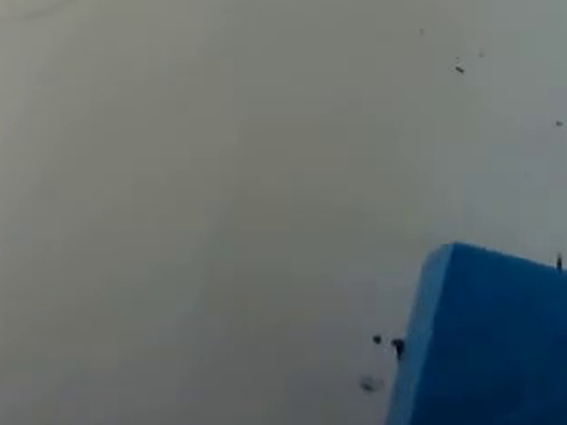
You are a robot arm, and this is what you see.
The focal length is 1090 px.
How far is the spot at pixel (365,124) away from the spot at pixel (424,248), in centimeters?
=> It's about 3.5 cm.
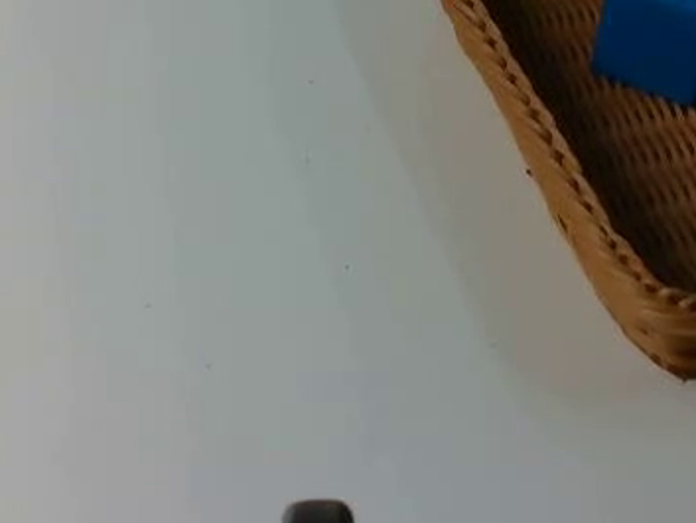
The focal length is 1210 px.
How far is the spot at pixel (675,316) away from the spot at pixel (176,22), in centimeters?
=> It's about 31.5 cm.
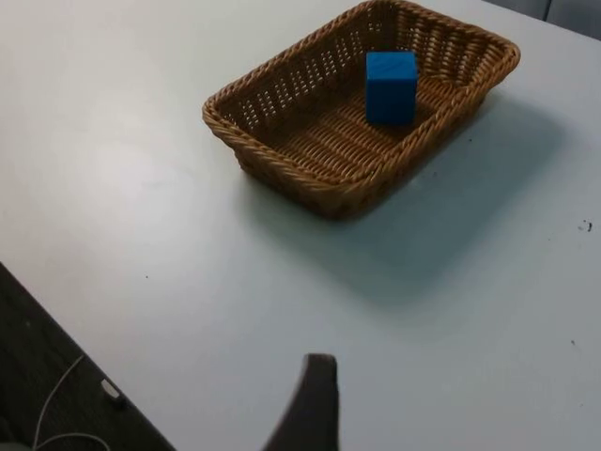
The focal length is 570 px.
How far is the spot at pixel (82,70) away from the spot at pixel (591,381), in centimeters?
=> It's about 66.7 cm.
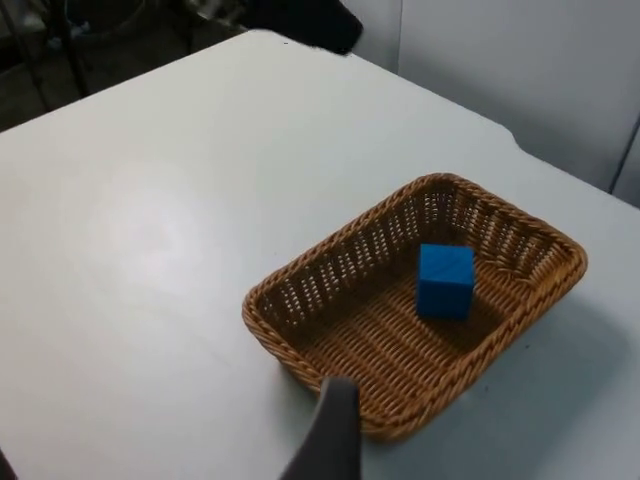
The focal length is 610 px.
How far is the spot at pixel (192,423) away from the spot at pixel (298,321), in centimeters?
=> It's about 13.7 cm.
